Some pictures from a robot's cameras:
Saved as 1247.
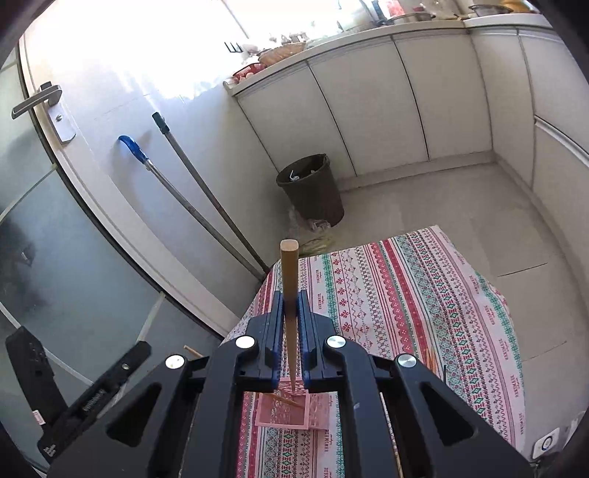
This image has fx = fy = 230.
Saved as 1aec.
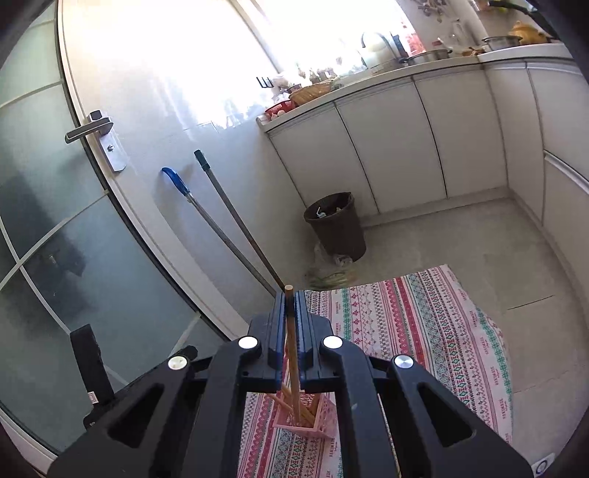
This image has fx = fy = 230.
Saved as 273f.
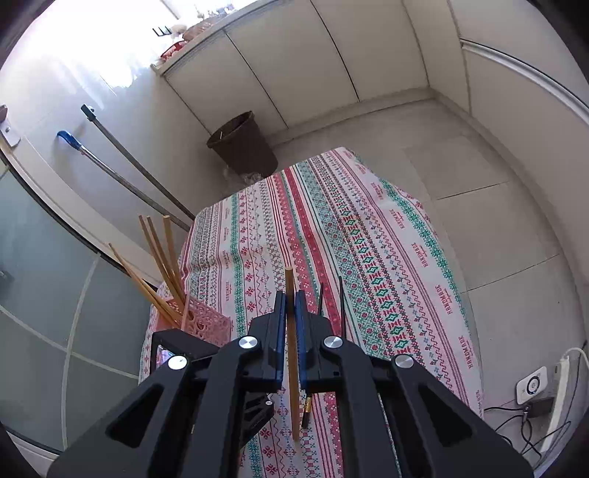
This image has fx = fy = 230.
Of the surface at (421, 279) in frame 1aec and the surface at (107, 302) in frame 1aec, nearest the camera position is the surface at (107, 302) in frame 1aec.
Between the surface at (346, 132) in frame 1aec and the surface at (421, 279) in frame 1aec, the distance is 78.6 centimetres.
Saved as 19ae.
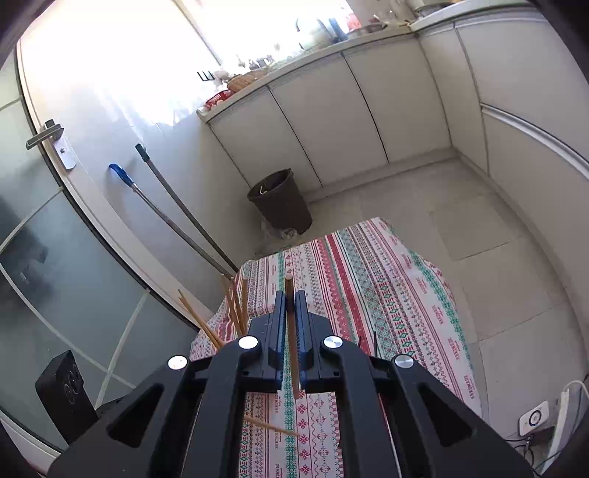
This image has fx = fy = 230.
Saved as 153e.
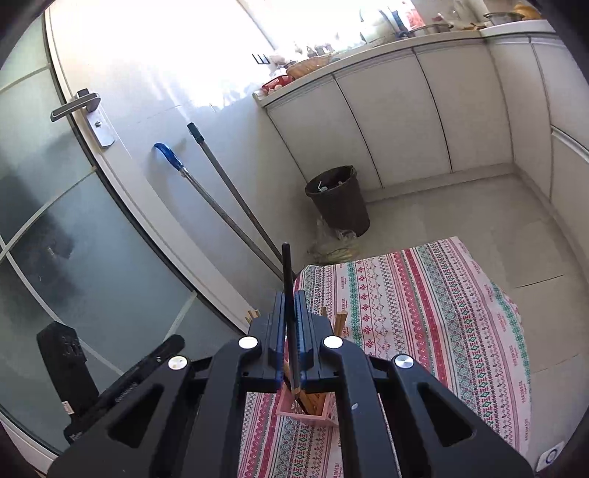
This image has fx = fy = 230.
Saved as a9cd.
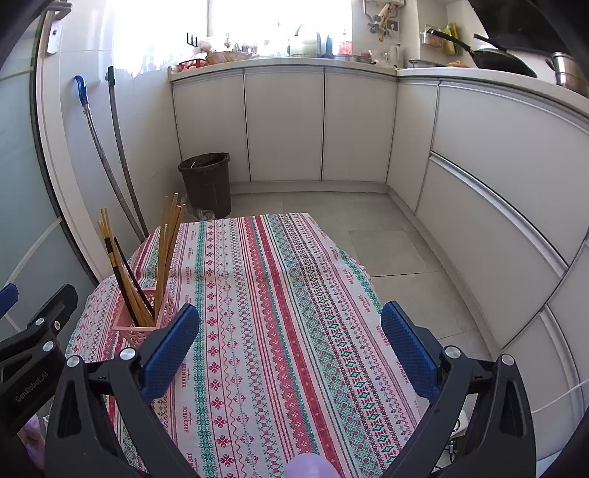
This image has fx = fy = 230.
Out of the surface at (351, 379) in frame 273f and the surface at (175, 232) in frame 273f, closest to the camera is the surface at (351, 379) in frame 273f.
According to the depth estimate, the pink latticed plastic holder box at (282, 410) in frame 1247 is 28.3 centimetres from the camera.
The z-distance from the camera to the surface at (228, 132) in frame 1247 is 87.9 centimetres.
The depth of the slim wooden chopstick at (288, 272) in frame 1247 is 10.4 centimetres.
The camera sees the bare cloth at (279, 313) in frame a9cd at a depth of 36.6 centimetres.
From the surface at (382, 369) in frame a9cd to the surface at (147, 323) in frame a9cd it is 34.6 centimetres.
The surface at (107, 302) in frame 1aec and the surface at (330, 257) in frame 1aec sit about 95.5 centimetres from each other.
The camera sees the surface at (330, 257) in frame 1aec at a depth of 110.0 centimetres.
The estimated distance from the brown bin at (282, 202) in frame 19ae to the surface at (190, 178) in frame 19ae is 43.7 centimetres.
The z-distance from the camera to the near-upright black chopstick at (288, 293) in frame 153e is 11.7 centimetres.
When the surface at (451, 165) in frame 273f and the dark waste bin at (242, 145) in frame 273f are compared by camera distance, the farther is the dark waste bin at (242, 145) in frame 273f.
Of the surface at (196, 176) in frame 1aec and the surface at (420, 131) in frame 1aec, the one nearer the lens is the surface at (196, 176) in frame 1aec.
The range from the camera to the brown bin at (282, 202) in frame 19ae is 104.8 centimetres.
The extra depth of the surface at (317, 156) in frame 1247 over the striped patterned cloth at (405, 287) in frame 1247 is 64.4 centimetres.
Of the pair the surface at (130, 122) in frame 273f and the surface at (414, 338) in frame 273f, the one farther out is the surface at (130, 122) in frame 273f.
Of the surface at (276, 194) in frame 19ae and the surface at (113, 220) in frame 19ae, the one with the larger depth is the surface at (276, 194) in frame 19ae.
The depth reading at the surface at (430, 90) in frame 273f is 79.8 centimetres.
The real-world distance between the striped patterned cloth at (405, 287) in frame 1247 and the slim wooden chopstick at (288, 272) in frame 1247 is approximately 36.7 centimetres.
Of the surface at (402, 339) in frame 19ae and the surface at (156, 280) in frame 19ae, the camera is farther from the surface at (156, 280) in frame 19ae.
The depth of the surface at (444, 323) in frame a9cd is 59.1 centimetres.
